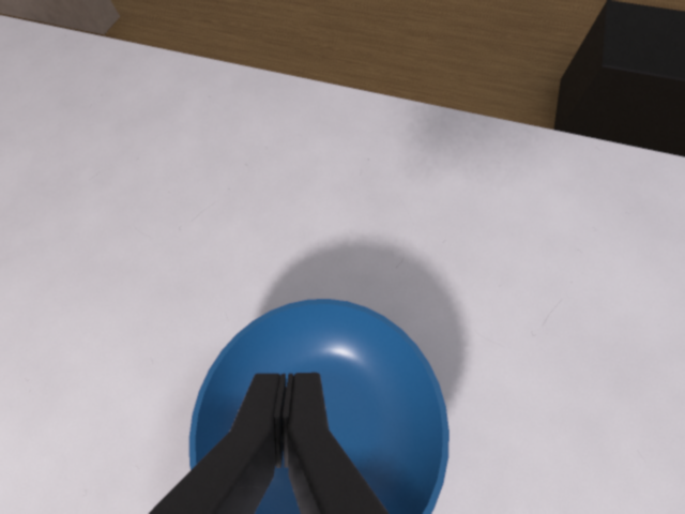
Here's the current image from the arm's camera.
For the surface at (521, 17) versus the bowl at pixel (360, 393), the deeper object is the surface at (521, 17).
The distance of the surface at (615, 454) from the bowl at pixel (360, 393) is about 13.5 cm.
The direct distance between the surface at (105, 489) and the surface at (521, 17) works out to 193.2 cm.
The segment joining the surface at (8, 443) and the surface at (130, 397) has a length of 6.8 cm.
